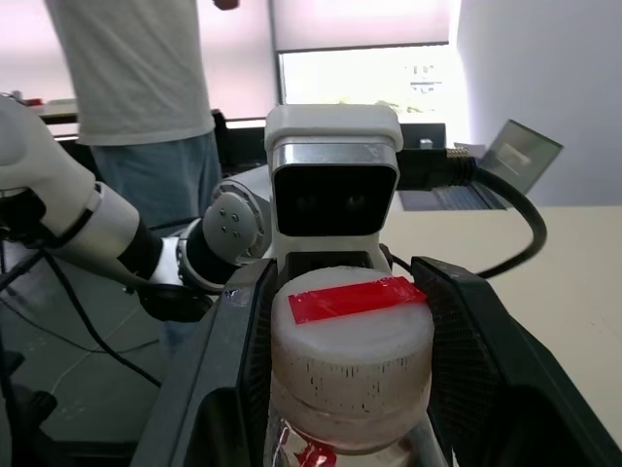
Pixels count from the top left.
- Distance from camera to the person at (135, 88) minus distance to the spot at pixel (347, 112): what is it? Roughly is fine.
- 0.82 metres
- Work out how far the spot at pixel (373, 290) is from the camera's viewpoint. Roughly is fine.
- 0.09 metres
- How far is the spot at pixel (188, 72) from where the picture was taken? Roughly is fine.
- 0.99 metres
